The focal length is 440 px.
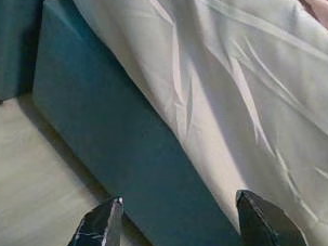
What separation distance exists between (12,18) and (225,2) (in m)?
0.343

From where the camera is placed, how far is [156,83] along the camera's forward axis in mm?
438

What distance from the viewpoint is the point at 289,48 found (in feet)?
1.118

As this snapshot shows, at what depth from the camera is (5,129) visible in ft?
2.315

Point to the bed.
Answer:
[119,151]

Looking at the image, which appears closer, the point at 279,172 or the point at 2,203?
the point at 279,172

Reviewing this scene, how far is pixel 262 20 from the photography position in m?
0.349

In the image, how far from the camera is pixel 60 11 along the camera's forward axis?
1.745 feet

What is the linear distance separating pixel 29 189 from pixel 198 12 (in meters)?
0.401

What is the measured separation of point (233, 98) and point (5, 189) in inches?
15.91

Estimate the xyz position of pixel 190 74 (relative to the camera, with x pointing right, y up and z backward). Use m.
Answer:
(0.024, 0.044, -0.407)

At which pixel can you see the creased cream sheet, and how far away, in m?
(227, 75), 0.382 m

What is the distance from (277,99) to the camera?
0.359 m

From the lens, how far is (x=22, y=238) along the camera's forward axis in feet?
1.955

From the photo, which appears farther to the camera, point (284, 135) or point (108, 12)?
point (108, 12)

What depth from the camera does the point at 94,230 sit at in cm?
8.8

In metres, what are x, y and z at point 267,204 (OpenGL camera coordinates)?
(0.023, -0.018, -0.100)

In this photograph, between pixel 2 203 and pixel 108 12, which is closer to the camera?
pixel 108 12

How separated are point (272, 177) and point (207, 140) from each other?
69 mm
